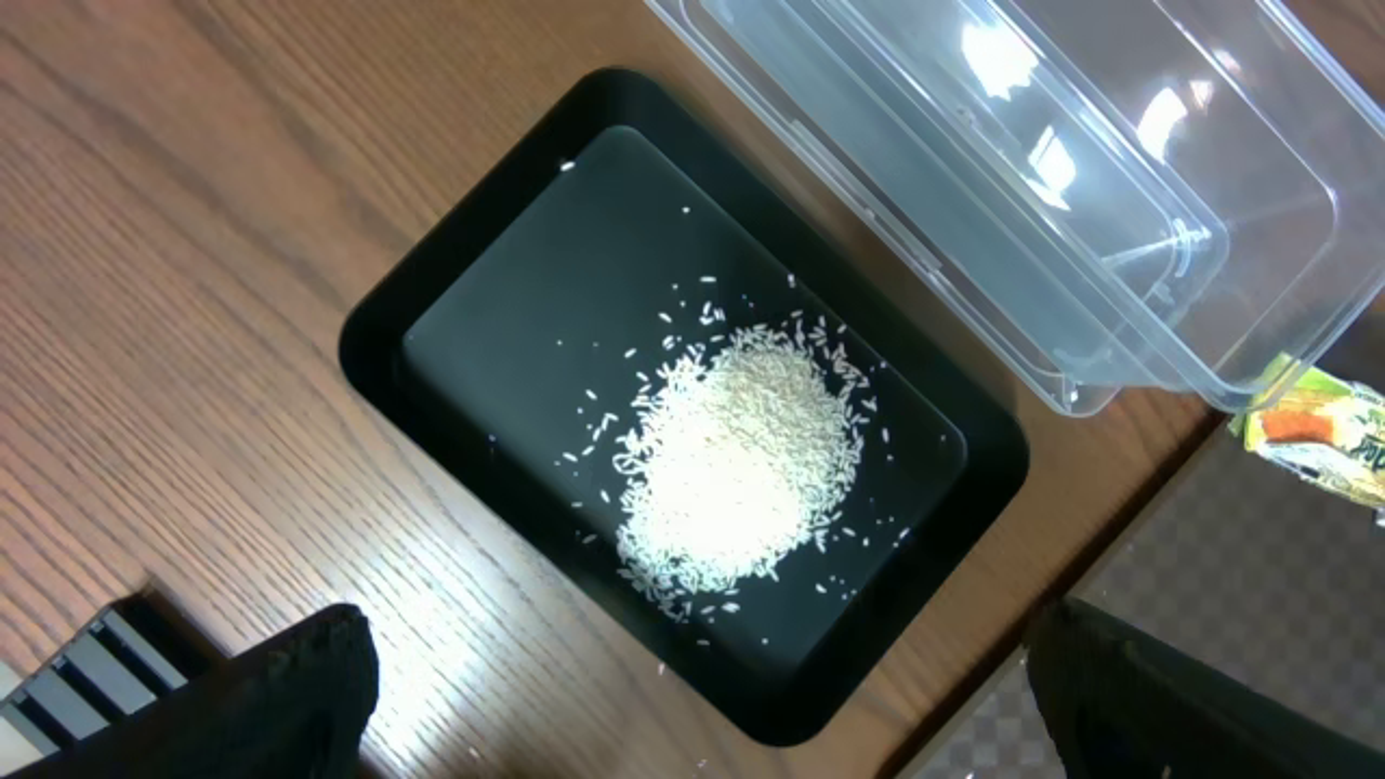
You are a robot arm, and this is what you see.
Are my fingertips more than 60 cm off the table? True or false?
false
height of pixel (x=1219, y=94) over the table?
approx. 5.9 cm
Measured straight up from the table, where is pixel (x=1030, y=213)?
approx. 10.2 cm
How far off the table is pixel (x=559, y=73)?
approx. 0.0 cm
